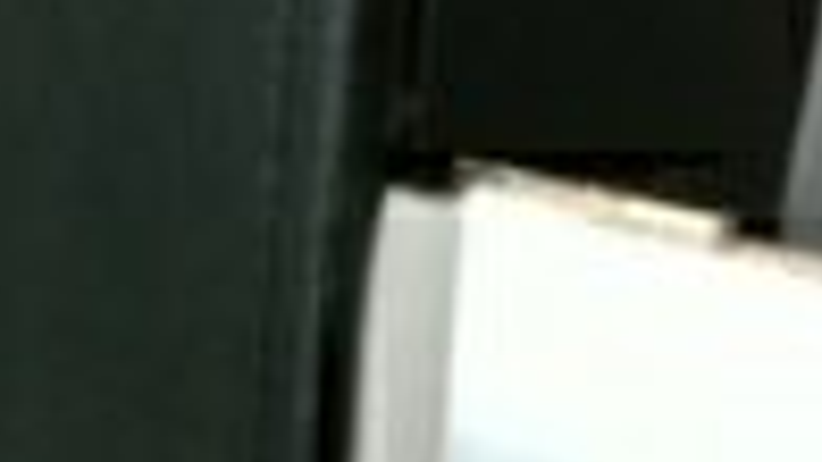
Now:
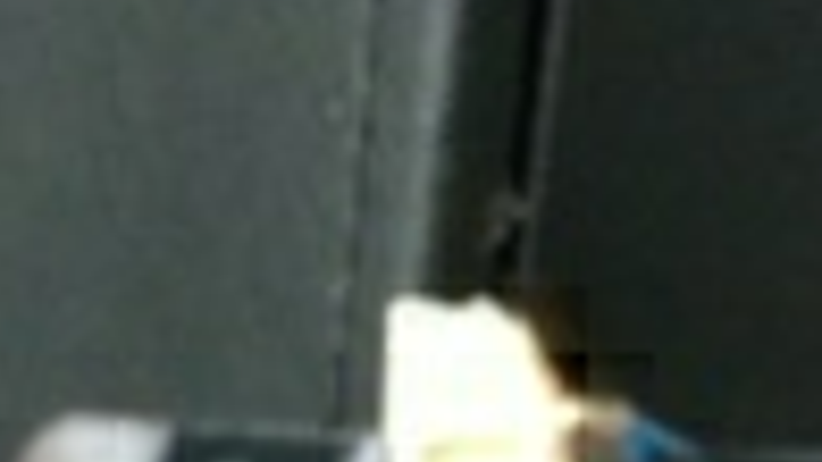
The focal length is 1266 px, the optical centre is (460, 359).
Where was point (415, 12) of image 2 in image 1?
out of view
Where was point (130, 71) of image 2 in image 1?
[77, 6]
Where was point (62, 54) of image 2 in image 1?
out of view
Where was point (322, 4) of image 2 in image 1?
out of view
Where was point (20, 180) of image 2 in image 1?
out of view
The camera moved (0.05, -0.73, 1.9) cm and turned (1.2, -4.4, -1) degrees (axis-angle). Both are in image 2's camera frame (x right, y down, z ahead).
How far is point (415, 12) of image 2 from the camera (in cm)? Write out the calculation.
Match in image 1: out of view, so can't triangulate
Depth ≈ 6.2 cm
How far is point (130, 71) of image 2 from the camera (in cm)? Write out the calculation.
Match in image 1: (77, 6)
Lens distortion: small
Corrected for the turn = (77, 6) rotated by (-1.2, 4.4, 1) degrees = (188, 35)
Disparity in x = 188 - 130 = 58 px
Pixels from centre = 188 - 460 = -272 px
Depth = (focal length × move right - pixels from centre × move ahead) / disparity = (1266 × 0.05 - (-272) × 1.9) / 58 = (63.3 - (-516.8)) / 58 = 580.1 / 58 = 10.0 cm
